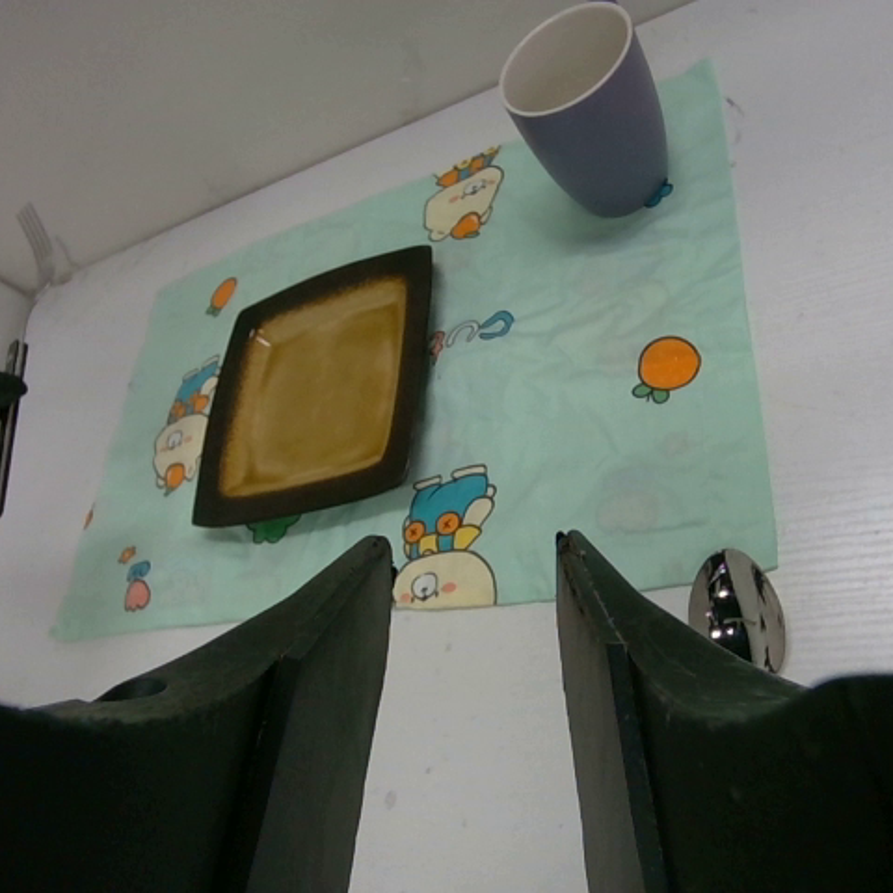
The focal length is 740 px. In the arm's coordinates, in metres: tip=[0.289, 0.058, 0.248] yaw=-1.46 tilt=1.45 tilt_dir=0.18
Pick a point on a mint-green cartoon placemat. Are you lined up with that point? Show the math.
Mint-green cartoon placemat: pixel (592, 399)
Spot straight below the gripper: (743, 736)
Error right in the picture: about -0.049 m
Error up in the picture: about 0.188 m
Picture right, in the arm's axes = (cos(yaw), sin(yaw)) = (cos(-1.46), sin(-1.46)) = (0.111, -0.994)
Picture up, in the arm's axes = (-sin(yaw), cos(yaw)) = (0.994, 0.111)
Move = error right * picture right + error up * picture up = -0.049 * (0.111, -0.994) + 0.188 * (0.994, 0.111) = (0.181, 0.070) m
Goal = tip + move = (0.289, 0.058) + (0.181, 0.070) = (0.470, 0.128) m
Length of the move = sqrt(0.181^2 + 0.070^2) = 0.194 m
Lined up (within 0.02 m)? 0.194 >= 0.02, so no
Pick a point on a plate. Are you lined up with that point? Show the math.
Plate: pixel (322, 373)
Spot straight below the gripper: (743, 736)
Error right in the picture: about -0.253 m
Error up in the picture: about 0.279 m
Picture right, in the arm's axes = (cos(yaw), sin(yaw)) = (cos(-1.46), sin(-1.46)) = (0.111, -0.994)
Picture up, in the arm's axes = (-sin(yaw), cos(yaw)) = (0.994, 0.111)
Move = error right * picture right + error up * picture up = -0.253 * (0.111, -0.994) + 0.279 * (0.994, 0.111) = (0.249, 0.282) m
Goal = tip + move = (0.289, 0.058) + (0.249, 0.282) = (0.538, 0.340) m
Length of the move = sqrt(0.249^2 + 0.282^2) = 0.376 m
Lined up (within 0.02 m)? 0.376 >= 0.02, so no
